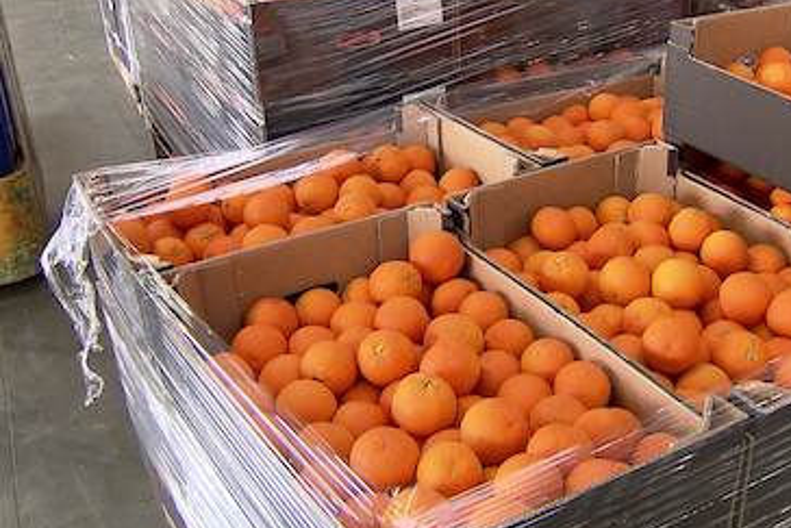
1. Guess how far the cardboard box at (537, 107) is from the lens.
8.6 feet
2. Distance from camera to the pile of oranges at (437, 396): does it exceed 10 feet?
nope
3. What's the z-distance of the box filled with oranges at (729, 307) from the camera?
6.2 feet
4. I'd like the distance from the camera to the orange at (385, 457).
5.1 feet
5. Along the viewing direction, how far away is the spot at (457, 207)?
6.5 feet
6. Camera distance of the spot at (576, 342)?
5.8 feet
